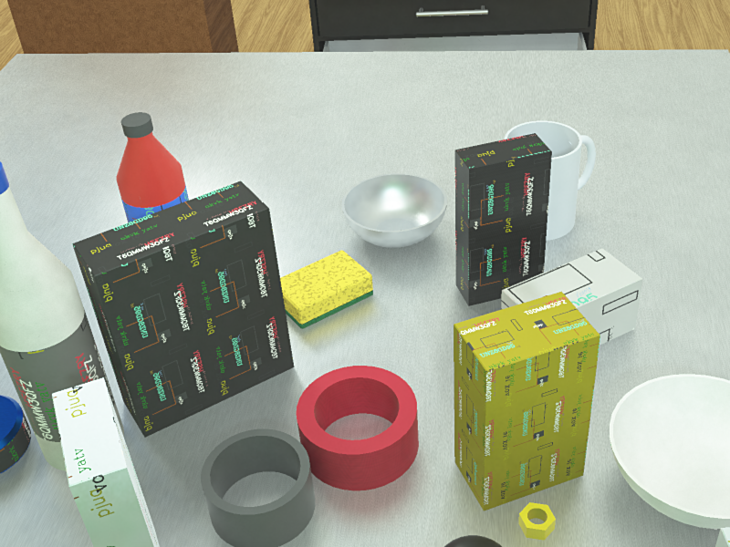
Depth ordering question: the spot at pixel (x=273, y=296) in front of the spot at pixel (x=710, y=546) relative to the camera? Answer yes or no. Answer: no
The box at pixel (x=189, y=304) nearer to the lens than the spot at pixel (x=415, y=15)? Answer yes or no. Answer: yes
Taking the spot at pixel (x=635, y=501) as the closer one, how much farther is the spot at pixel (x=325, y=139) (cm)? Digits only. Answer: 51.6
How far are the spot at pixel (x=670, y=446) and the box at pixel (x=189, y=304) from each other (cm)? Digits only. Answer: 44.4
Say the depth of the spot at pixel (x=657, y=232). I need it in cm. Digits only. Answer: 107.5
